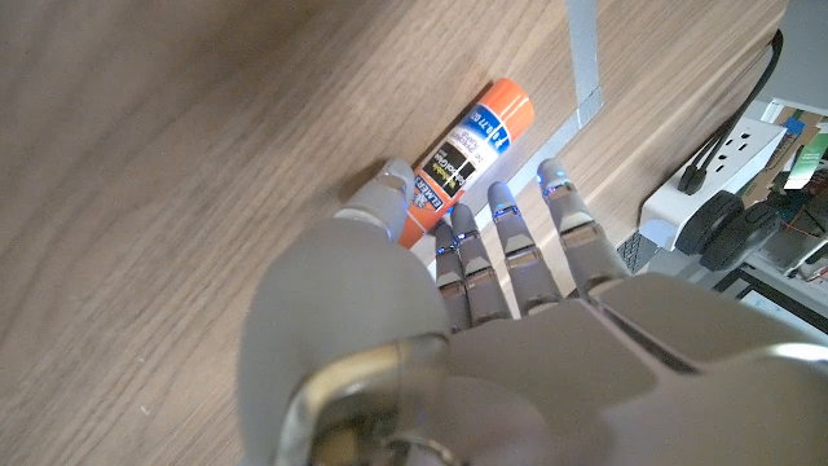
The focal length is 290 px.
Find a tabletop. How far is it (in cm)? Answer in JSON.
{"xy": [196, 155], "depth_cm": 11.0}
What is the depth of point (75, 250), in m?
0.109
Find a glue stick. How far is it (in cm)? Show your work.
Pixel: (456, 159)
Edges: (435, 141), (476, 179)
Size in pixels = sqrt((476 - 435)**2 + (179 - 141)**2) = 56 px
Physical size ~ 2.8 cm
Depth = focal length * physical size / size in pixels = 290 * 2.8 / 56 = 14.5 cm
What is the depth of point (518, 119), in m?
0.143
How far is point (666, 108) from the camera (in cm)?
25.6
